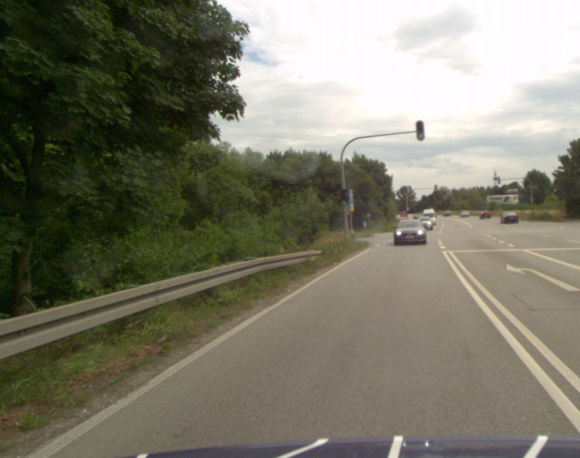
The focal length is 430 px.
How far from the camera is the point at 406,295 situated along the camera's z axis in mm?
8788

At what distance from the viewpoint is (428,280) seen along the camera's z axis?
1060cm

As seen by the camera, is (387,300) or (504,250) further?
(504,250)

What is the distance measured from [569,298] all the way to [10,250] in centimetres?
925

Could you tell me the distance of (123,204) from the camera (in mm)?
8398

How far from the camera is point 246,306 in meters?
8.19

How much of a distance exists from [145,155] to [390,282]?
19.8 ft

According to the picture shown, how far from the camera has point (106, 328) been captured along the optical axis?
211 inches

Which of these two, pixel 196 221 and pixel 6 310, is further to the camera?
pixel 196 221

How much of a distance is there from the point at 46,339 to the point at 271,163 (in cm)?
5422

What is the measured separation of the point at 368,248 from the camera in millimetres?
22069

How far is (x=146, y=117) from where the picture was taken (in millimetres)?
9737

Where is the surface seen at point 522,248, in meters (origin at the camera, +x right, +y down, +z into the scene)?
(10.90, 0.94, 18.11)

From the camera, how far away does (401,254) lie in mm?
18242

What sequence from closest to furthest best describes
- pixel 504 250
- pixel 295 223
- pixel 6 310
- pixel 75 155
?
pixel 75 155, pixel 6 310, pixel 504 250, pixel 295 223

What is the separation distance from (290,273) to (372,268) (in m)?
3.28

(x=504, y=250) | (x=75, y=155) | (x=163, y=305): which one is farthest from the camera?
(x=504, y=250)

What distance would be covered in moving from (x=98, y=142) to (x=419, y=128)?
17.2 metres

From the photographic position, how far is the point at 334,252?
15.9 metres

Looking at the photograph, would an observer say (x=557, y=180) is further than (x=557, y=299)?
Yes

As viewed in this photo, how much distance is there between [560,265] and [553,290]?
4.68m

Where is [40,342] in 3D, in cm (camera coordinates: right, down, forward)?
(-214, 102, 458)

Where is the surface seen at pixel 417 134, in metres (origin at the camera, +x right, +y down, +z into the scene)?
(6.55, -4.85, 20.91)
